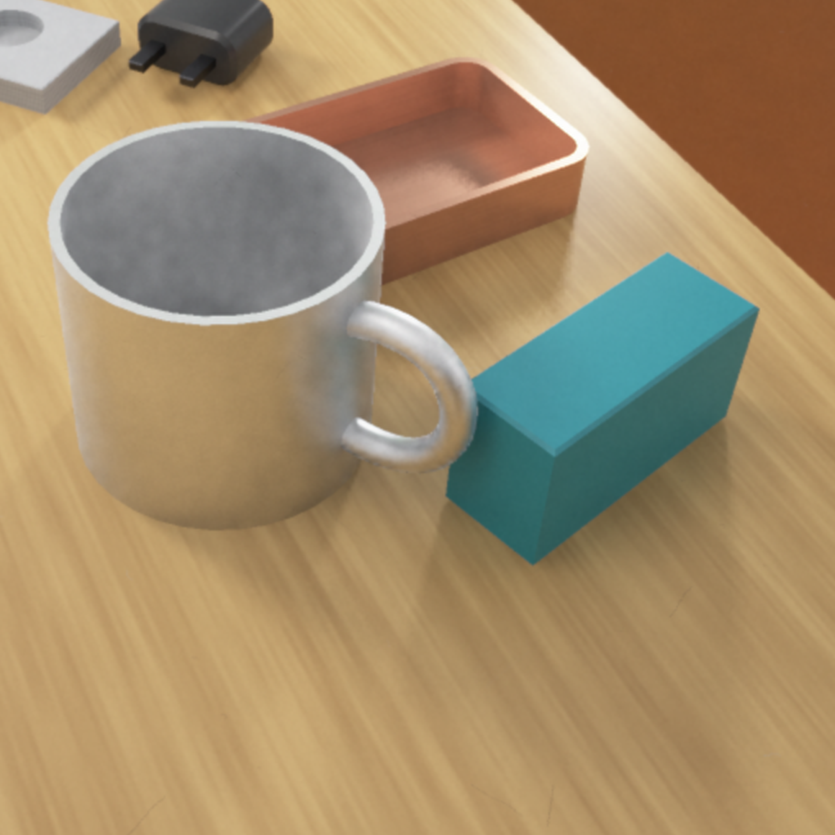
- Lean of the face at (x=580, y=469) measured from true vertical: 0°
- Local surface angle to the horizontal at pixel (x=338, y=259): 90°
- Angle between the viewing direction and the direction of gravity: 45°
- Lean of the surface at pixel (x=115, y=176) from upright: 0°
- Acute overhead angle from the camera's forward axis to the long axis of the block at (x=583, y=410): 41°
